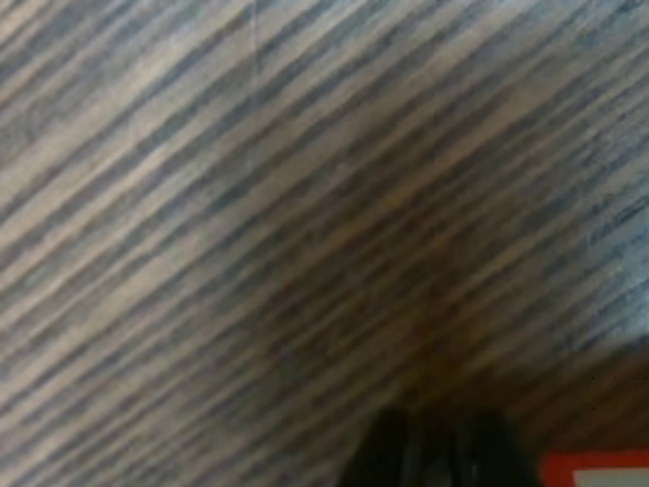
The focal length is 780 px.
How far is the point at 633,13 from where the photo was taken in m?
0.080

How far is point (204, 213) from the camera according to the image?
9.6 centimetres

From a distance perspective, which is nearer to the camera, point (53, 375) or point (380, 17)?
point (380, 17)

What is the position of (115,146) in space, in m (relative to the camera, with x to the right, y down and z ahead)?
(-0.025, -0.012, 0.096)

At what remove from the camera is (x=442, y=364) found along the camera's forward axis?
9.6 centimetres

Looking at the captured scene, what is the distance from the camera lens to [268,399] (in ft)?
0.333

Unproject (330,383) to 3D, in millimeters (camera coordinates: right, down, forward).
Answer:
(1, 17, 99)

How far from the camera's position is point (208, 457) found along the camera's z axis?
105mm

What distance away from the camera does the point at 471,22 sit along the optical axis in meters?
0.084

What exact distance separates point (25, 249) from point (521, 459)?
65 mm

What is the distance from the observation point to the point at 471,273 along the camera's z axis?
0.301 feet

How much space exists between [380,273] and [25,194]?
4.5 centimetres

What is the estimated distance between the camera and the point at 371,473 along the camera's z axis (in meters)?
0.076

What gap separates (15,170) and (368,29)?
4.7 cm

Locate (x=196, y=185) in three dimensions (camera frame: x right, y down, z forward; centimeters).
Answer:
(-1.5, -0.7, 9.6)

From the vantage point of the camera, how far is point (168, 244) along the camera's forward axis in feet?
0.323

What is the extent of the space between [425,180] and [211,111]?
0.026 m

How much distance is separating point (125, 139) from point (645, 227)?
0.205 ft

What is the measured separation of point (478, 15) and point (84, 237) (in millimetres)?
55
